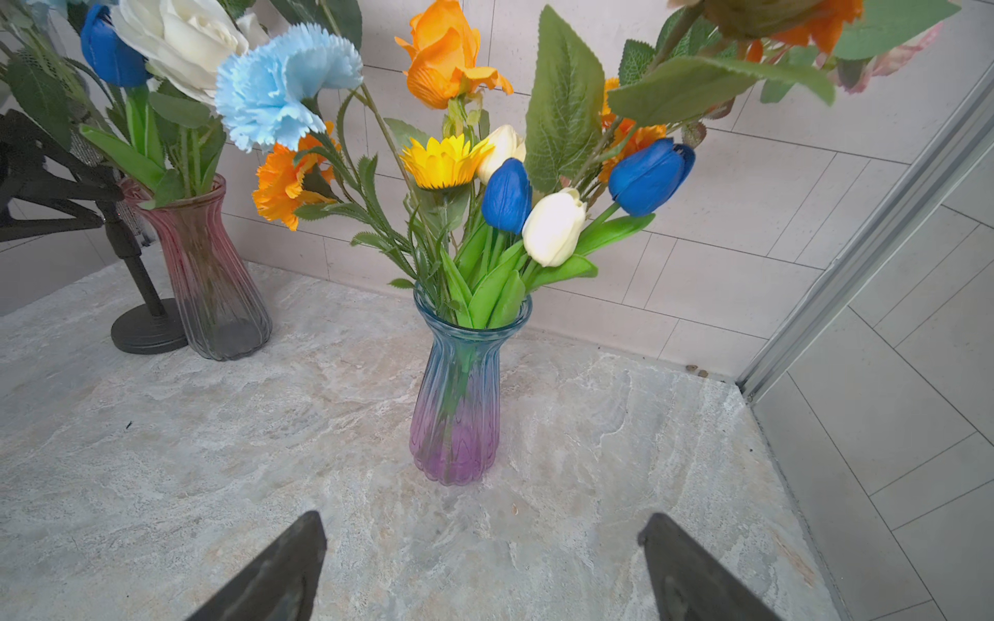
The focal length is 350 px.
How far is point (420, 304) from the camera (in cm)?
27.7
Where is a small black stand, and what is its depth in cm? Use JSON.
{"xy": [146, 330], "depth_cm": 49.4}
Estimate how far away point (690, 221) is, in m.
0.49
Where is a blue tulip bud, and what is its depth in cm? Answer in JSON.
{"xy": [650, 173], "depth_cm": 18.9}
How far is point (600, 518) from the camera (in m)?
0.39
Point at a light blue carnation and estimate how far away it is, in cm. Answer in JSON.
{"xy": [308, 61], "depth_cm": 16.3}
